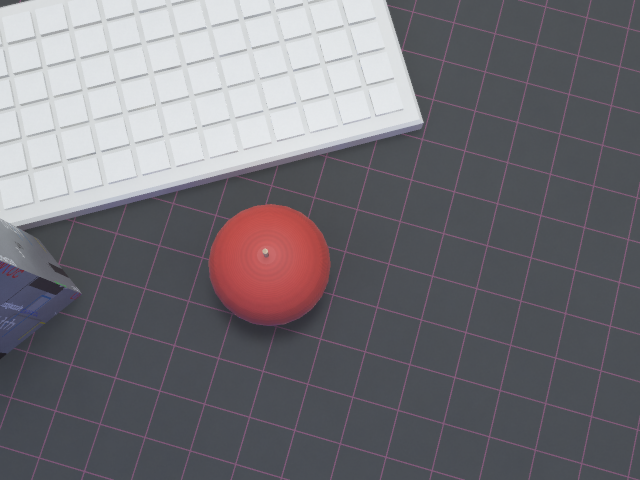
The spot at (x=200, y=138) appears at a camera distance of 41.8 centimeters.
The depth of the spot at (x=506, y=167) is 43.1 centimeters.
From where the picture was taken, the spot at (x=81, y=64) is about 42.3 centimeters away.
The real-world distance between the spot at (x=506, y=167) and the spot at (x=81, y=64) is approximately 24.8 centimeters.
